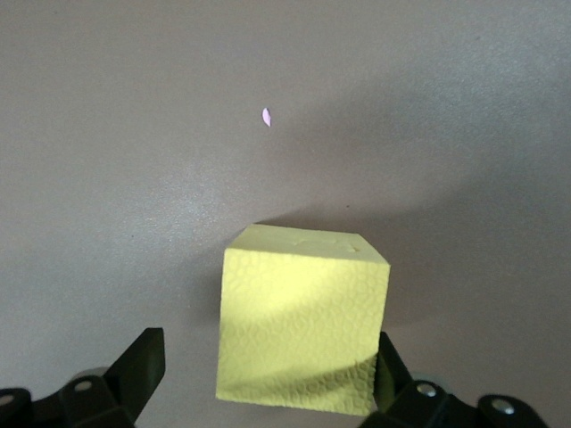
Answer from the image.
From the wrist camera's point of view, how high or low is the yellow block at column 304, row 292 relative to the gripper's aim? 38 millimeters up
If the gripper were to line up with the yellow block, would it shift left or right? right
